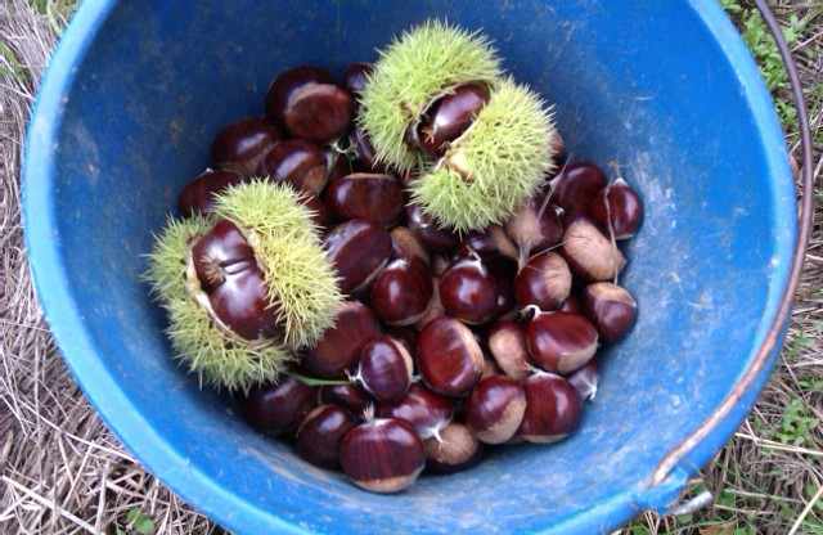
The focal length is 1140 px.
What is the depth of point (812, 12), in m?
0.605
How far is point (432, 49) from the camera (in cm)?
45.4
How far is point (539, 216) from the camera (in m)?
0.490
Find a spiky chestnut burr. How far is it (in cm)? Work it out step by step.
Position in the image: (282, 281)
Edges: (202, 383), (289, 190)
Size in pixels = sqrt((289 - 202)**2 + (383 - 190)**2) = 212 px
Actual size ~ 8.0 cm
Depth = focal length * actual size / size in pixels = 1140 * 8.0 / 212 = 43.0 cm
